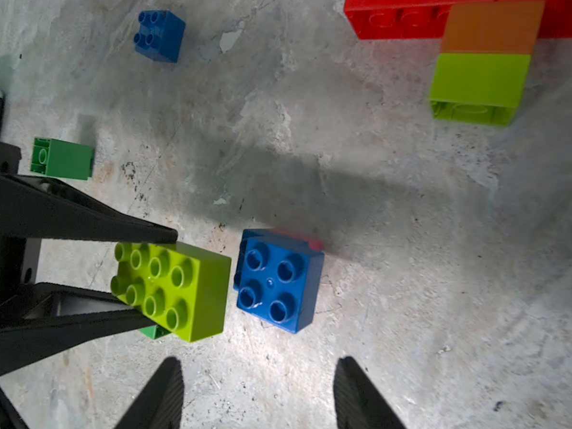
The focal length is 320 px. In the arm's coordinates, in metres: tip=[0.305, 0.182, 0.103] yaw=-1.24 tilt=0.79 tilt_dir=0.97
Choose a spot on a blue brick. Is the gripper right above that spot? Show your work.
Blue brick: at (278, 281)
Spot straight below the gripper: (347, 312)
Error right in the image ~ -0.017 m
Error up in the image ~ 0.019 m
Image right, in the arm's axes = (cos(yaw), sin(yaw)) = (cos(-1.24), sin(-1.24)) = (0.325, -0.946)
Image up, in the arm's axes = (-sin(yaw), cos(yaw)) = (0.946, 0.325)
Move = error right * image right + error up * image up = -0.017 * (0.325, -0.946) + 0.019 * (0.946, 0.325) = (0.012, 0.022) m
Goal = tip + move = (0.305, 0.182) + (0.012, 0.022) = (0.317, 0.204) m
Length of the move = sqrt(0.012**2 + 0.022**2) = 0.025 m
Lined up (within 0.02 m)? 0.025 >= 0.02, so no
